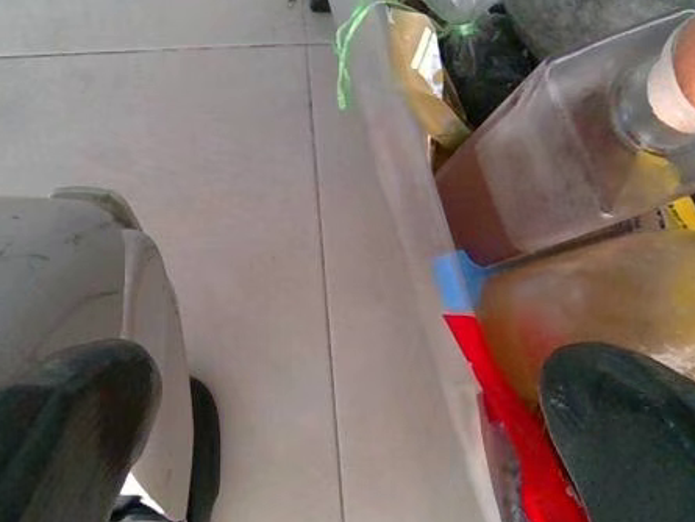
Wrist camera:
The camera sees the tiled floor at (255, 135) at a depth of 0.629 m.
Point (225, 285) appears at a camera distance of 0.592 m.
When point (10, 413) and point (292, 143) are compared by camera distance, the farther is point (292, 143).
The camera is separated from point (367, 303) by 0.599 m.
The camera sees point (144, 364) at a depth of 0.096 m.
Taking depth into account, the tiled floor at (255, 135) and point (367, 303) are 0.201 m apart.
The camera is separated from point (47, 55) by 0.629 m.
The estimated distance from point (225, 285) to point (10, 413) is 0.531 m.
